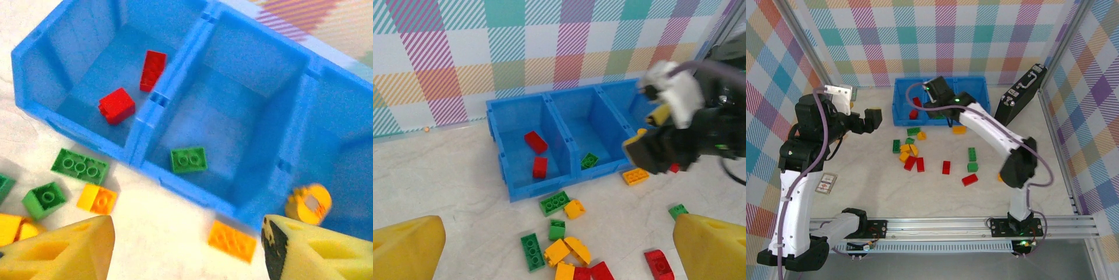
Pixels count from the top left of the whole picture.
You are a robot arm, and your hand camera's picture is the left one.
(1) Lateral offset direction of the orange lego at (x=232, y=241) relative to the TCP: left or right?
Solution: Right
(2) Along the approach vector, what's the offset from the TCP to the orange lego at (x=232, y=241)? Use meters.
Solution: Around 0.144 m
